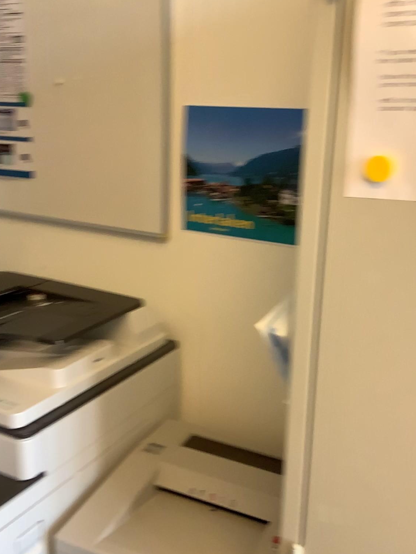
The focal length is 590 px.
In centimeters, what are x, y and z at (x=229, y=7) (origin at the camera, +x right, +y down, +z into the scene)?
(5, -58, 123)

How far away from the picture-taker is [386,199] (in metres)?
0.66

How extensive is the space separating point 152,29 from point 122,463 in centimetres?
96

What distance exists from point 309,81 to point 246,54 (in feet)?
1.98

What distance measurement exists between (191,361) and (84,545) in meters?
0.53

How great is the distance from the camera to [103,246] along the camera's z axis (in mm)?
1559

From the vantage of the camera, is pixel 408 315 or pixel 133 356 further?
pixel 133 356

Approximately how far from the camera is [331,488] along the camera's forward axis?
0.78 m

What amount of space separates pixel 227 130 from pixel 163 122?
165 mm

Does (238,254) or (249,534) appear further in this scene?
(238,254)

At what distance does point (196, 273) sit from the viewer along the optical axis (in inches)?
56.5

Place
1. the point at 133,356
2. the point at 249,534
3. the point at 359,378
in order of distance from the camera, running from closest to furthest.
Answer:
the point at 359,378
the point at 249,534
the point at 133,356

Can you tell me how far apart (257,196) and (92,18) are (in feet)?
1.95

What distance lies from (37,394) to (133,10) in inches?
34.5

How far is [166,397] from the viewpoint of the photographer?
142 centimetres

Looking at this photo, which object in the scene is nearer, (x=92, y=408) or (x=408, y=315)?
(x=408, y=315)

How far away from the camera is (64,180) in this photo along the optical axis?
5.14 ft

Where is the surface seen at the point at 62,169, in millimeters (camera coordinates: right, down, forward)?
(-389, -287, 1563)

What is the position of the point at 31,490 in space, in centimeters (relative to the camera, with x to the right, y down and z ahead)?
(-31, 38, 106)

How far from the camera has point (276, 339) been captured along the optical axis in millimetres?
996

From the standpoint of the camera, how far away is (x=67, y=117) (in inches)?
59.4

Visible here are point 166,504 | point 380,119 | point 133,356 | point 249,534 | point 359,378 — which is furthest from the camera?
point 133,356

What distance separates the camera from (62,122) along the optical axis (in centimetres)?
152
